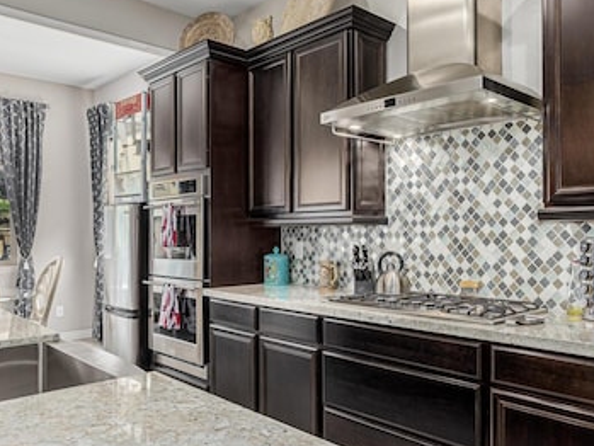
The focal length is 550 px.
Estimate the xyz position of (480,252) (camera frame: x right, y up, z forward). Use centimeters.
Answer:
(94, -15, 272)

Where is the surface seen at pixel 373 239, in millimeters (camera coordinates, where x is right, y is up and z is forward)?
(475, -100, 3305)

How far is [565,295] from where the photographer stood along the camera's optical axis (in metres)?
2.37

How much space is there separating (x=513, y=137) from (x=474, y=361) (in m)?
1.16

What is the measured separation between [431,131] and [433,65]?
0.40m

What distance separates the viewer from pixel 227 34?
4.22 meters

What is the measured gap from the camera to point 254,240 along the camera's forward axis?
12.6ft

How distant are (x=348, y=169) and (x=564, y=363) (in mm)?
1666

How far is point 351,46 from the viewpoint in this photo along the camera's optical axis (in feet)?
10.1

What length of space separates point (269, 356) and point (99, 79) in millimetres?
4527

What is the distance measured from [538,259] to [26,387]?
2.14 metres

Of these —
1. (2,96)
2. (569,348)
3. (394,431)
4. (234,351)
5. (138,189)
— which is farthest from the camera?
(2,96)

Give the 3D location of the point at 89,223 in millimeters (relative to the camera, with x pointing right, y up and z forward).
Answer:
(-2454, -14, 6709)

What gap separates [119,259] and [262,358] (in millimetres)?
2170

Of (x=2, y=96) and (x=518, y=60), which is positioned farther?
(x=2, y=96)

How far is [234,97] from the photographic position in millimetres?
3739

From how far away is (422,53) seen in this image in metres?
2.72

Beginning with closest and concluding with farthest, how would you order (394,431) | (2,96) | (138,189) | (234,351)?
(394,431) → (234,351) → (138,189) → (2,96)

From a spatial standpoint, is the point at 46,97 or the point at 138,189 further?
the point at 46,97

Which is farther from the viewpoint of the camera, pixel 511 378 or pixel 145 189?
pixel 145 189

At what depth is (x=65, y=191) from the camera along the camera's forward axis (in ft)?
21.5

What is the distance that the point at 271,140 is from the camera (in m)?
3.63

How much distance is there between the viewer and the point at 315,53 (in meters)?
3.27
